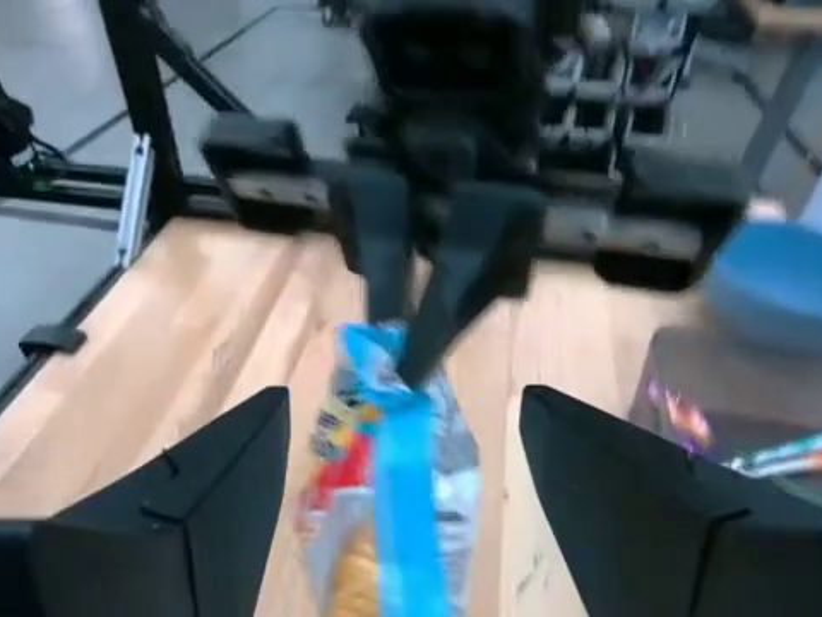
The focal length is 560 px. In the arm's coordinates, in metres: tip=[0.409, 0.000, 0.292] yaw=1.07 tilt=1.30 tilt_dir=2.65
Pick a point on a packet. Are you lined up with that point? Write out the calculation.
Packet: at (387, 516)
Spot straight below the gripper: (392, 543)
Error right in the picture ≈ -0.001 m
Error up in the picture ≈ 0.006 m
Picture right, in the arm's axes = (cos(yaw), sin(yaw)) = (cos(1.07), sin(1.07)) = (0.480, 0.877)
Picture up, in the arm's axes = (-sin(yaw), cos(yaw)) = (-0.877, 0.480)
Move = error right × picture right + error up × picture up = -0.001 × (0.480, 0.877) + 0.006 × (-0.877, 0.480) = (-0.006, 0.002) m
New position = tip + move = (0.409, 0.000) + (-0.006, 0.002) = (0.403, 0.002) m
Length of the move = √((-0.006)² + 0.002²) = 0.006 m
Lined up (within 0.02 m)? 0.006 < 0.02, so yes
